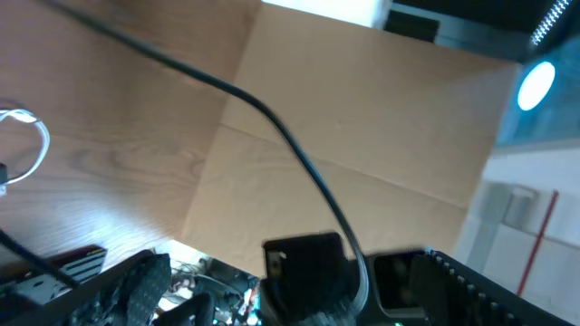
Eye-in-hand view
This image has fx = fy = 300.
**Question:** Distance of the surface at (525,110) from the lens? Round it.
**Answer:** 246 centimeters

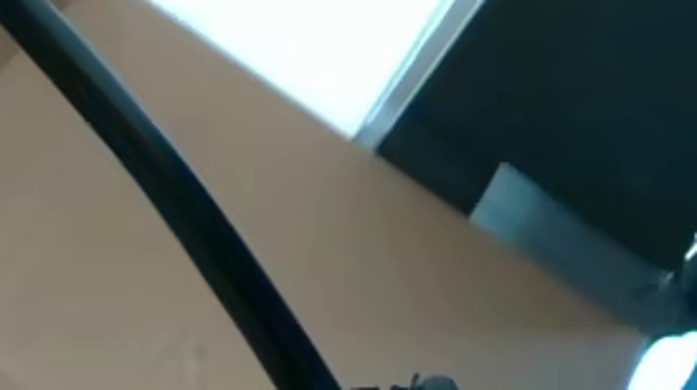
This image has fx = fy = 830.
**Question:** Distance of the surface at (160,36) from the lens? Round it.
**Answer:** 94 centimeters

